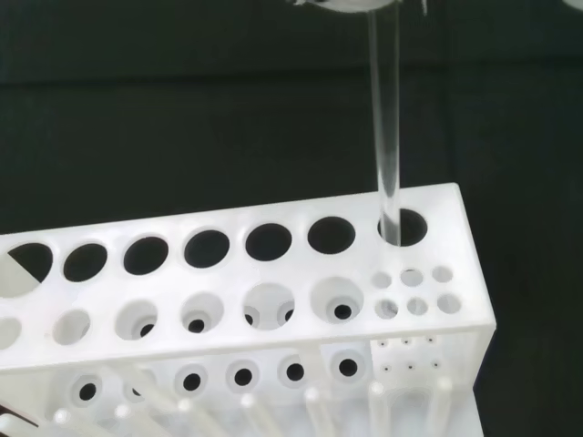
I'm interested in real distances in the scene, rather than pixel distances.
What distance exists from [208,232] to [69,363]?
0.08 metres

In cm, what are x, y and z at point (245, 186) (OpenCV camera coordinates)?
(-3.4, -2.3, 38.4)

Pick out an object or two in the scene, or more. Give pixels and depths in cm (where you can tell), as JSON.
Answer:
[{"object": "glass rod", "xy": [386, 128]}, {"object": "white test tube rack", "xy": [229, 300], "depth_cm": 24.0}]

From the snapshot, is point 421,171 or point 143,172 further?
point 143,172

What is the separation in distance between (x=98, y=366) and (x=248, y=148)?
0.21 meters

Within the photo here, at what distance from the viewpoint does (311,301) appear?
0.24 meters

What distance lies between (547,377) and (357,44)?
0.941 ft

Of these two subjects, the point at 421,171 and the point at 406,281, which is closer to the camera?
the point at 406,281

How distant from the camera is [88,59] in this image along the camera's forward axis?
483 mm

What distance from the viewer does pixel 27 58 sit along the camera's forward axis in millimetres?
494

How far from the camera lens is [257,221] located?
26.1cm

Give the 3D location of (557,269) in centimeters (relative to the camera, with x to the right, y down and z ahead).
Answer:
(15.1, 2.9, 32.1)

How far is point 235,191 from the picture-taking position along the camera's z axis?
382mm

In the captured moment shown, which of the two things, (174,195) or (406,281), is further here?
(174,195)

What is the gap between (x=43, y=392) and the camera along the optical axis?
11.81 inches

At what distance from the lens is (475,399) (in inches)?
11.21

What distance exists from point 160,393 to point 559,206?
0.839 feet

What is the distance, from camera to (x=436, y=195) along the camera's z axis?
0.26 metres
